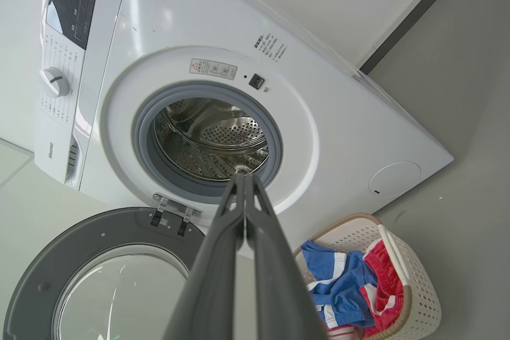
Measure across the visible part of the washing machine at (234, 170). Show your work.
True size ≈ 97.4 cm
Edges: (43, 170), (437, 170)
Apparent size = 437 − 43 = 394 px
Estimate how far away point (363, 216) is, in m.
0.496
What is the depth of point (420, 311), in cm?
36.4
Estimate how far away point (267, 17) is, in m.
0.345
